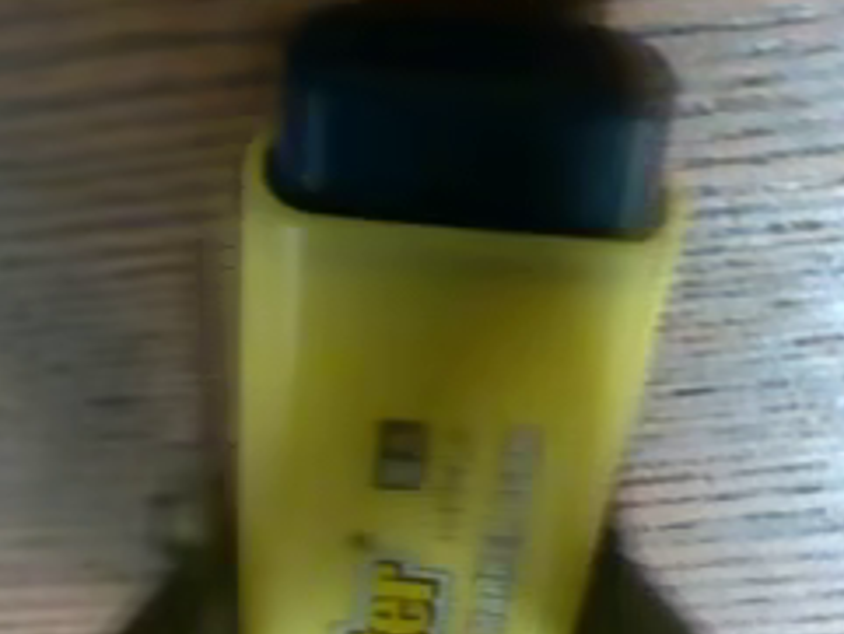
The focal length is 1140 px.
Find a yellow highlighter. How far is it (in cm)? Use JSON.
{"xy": [457, 197], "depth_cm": 6.6}
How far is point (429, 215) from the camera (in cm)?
6.7
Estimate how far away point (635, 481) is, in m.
0.09
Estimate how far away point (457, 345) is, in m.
0.07
